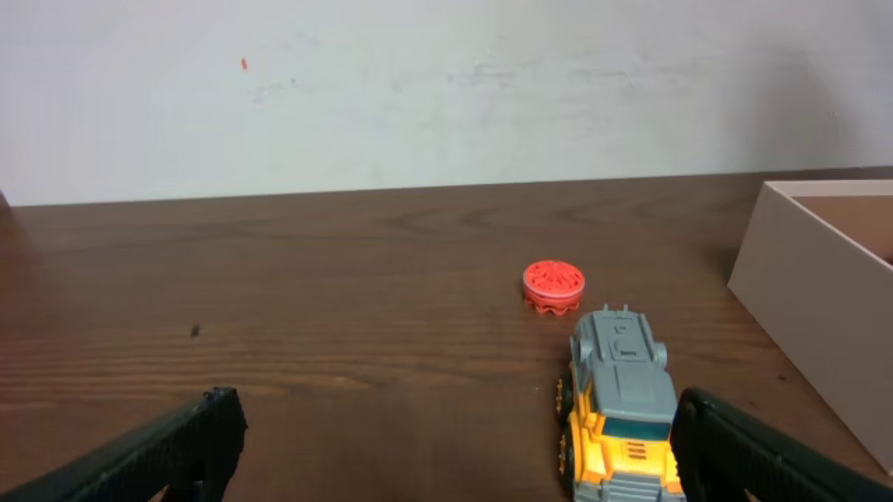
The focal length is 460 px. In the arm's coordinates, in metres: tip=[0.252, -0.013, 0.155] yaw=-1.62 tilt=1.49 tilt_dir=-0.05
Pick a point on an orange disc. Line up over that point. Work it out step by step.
Orange disc: pixel (557, 286)
Spot straight below the gripper: below the picture
Error right in the picture ≈ 0.087 m
Error up in the picture ≈ 0.249 m
Picture right, in the arm's axes = (cos(yaw), sin(yaw)) = (cos(-1.62), sin(-1.62)) = (-0.049, -0.999)
Picture up, in the arm's axes = (-sin(yaw), cos(yaw)) = (0.999, -0.049)
Move = error right × picture right + error up × picture up = 0.087 × (-0.049, -0.999) + 0.249 × (0.999, -0.049) = (0.244, -0.099) m
Target = tip + move = (0.252, -0.013) + (0.244, -0.099) = (0.496, -0.112) m
Distance to move = √(0.244² + (-0.099)²) = 0.263 m
Lined up already (within 0.02 m)? 0.263 ≥ 0.02, so no
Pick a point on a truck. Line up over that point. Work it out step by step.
Truck: pixel (621, 403)
Spot straight below the gripper: below the picture
Error right in the picture ≈ 0.083 m
Error up in the picture ≈ 0.087 m
Picture right, in the arm's axes = (cos(yaw), sin(yaw)) = (cos(-1.62), sin(-1.62)) = (-0.049, -0.999)
Picture up, in the arm's axes = (-sin(yaw), cos(yaw)) = (0.999, -0.049)
Move = error right × picture right + error up × picture up = 0.083 × (-0.049, -0.999) + 0.087 × (0.999, -0.049) = (0.083, -0.087) m
Target = tip + move = (0.252, -0.013) + (0.083, -0.087) = (0.335, -0.100) m
Distance to move = √(0.083² + (-0.087)²) = 0.120 m
Lined up already (within 0.02 m)? 0.120 ≥ 0.02, so no
